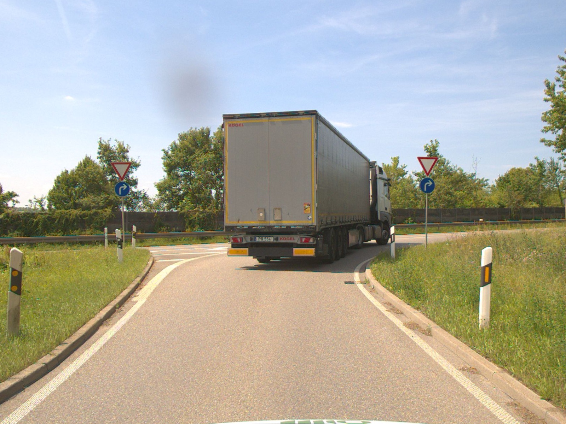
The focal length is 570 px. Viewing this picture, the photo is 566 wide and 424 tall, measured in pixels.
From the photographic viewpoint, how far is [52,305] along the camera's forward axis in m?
7.97

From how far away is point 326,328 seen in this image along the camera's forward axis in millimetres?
7572

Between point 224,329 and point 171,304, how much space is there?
7.56 ft

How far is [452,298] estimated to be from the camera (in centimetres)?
867

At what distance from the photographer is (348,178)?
2054 cm

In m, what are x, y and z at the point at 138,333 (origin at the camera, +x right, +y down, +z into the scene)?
(-1.83, 1.47, 7.29)

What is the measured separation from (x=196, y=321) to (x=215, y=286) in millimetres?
3592

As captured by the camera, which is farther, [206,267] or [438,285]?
[206,267]

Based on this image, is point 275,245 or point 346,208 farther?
point 346,208

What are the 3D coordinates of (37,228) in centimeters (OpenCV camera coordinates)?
(-1392, 88, 3273)

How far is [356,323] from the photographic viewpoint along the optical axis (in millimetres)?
7838

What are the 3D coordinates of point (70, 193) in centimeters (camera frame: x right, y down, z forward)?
(-1912, -161, 5185)

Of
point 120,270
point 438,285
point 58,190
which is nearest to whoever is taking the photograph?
point 438,285

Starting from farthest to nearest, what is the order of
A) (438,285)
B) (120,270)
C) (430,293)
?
(120,270) > (438,285) > (430,293)

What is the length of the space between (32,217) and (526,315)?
1216 inches

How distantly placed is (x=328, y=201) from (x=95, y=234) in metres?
21.8

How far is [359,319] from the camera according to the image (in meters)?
8.14

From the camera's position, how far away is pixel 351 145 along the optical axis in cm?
2145

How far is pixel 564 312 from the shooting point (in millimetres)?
6849

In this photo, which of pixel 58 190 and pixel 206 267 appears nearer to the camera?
pixel 206 267

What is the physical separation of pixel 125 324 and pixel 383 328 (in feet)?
11.4

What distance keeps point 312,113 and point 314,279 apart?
4101 mm

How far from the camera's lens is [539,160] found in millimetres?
72831
